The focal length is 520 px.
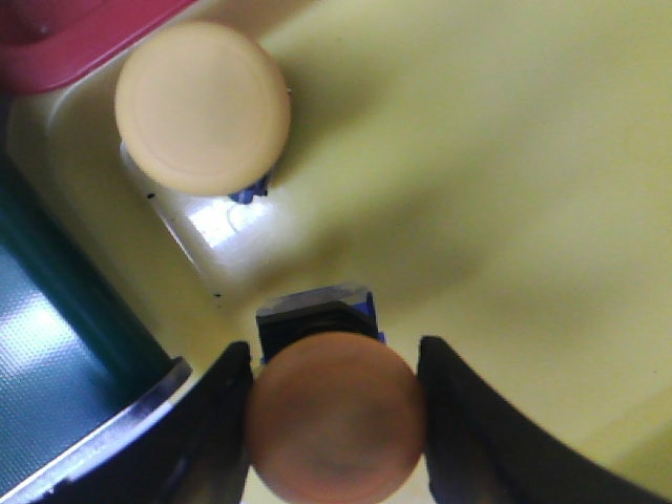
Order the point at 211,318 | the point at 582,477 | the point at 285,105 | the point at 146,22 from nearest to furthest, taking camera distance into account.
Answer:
the point at 582,477 → the point at 285,105 → the point at 146,22 → the point at 211,318

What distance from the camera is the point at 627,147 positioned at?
8.06 inches

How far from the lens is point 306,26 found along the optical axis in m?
0.192

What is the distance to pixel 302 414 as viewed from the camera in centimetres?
9.5

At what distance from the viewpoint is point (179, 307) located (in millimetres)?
180

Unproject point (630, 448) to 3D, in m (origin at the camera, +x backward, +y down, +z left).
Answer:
(-0.214, 0.086, -0.122)

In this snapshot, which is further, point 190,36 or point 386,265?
point 386,265

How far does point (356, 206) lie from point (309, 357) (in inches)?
4.24

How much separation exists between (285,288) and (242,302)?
17mm

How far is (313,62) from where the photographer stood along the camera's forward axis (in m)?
0.193

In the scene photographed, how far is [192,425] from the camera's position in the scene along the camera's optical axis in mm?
79

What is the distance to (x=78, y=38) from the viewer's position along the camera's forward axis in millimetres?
158

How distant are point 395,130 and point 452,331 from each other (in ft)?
0.270

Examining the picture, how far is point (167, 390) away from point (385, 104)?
12.6 cm

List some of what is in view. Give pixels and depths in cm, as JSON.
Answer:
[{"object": "yellow button", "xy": [202, 109], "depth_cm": 11.8}, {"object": "yellow tray", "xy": [504, 189], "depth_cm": 20.3}]

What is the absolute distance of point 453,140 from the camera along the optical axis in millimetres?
200

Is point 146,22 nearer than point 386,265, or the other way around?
point 146,22

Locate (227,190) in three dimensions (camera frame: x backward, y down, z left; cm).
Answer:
(-12.4, -1.2, 2.5)
